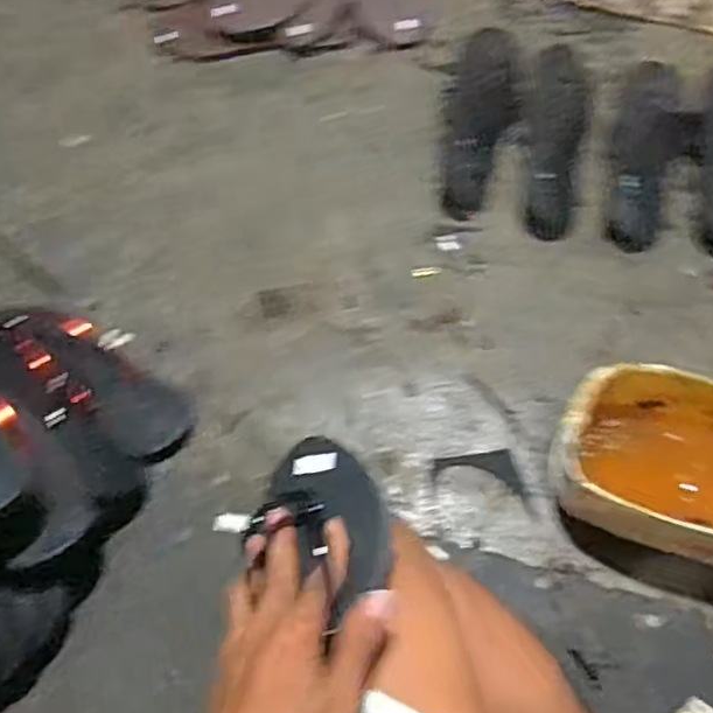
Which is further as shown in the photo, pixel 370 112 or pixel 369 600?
pixel 370 112

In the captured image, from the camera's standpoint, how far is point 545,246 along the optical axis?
765 millimetres

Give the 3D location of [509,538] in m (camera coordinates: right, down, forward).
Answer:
(0.130, 0.155, 0.634)

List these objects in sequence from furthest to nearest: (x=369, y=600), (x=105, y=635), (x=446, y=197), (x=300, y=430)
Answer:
(x=446, y=197), (x=300, y=430), (x=105, y=635), (x=369, y=600)

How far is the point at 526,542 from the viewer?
0.633 m

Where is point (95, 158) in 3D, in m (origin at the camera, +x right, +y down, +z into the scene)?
(-0.297, -0.225, 0.871)

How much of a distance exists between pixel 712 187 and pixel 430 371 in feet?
1.177

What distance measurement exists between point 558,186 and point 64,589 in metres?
0.598

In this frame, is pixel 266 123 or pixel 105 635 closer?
pixel 105 635

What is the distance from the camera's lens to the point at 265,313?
755mm

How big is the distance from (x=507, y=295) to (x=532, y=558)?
259 mm

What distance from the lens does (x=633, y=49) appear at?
859 millimetres

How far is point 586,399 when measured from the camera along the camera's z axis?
0.585m

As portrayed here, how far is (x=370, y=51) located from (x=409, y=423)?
1.538 ft

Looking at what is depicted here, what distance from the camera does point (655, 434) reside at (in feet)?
2.039

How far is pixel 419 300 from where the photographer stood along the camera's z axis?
0.740 meters

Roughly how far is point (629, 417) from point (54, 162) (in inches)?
26.68

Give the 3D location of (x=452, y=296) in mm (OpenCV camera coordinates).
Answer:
(95, -59, 744)

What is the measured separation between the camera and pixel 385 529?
49.7 centimetres

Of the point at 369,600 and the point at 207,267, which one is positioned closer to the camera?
the point at 369,600

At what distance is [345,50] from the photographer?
0.900 metres

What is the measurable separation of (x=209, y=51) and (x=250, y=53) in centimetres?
5.0

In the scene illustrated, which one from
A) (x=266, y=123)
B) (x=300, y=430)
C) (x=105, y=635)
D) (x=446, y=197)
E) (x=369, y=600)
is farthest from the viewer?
(x=266, y=123)
